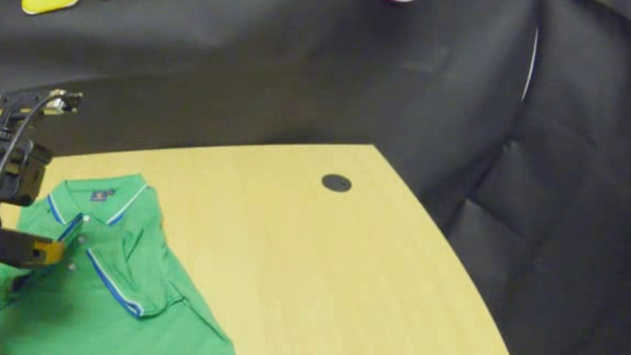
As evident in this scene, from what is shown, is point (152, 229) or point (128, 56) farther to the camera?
point (128, 56)

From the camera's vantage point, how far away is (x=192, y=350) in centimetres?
30.1

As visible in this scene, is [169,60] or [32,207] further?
[169,60]

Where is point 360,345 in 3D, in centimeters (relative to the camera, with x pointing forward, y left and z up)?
(34.8, -6.3, -20.3)

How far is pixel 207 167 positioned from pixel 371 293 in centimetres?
39.1

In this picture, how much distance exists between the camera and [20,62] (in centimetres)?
43.3

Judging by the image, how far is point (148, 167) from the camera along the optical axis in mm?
604

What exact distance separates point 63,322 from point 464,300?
1.680ft

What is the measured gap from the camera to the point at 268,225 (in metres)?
0.51

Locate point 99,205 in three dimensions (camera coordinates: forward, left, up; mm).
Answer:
(480, 340, -44)

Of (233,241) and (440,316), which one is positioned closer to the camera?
(440,316)

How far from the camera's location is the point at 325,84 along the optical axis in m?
0.66

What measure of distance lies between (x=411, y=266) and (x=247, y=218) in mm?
257

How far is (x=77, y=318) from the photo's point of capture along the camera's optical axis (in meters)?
0.29

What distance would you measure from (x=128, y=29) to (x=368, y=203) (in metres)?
0.52

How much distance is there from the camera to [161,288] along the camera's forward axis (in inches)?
13.99

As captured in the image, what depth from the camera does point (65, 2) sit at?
0.41 m
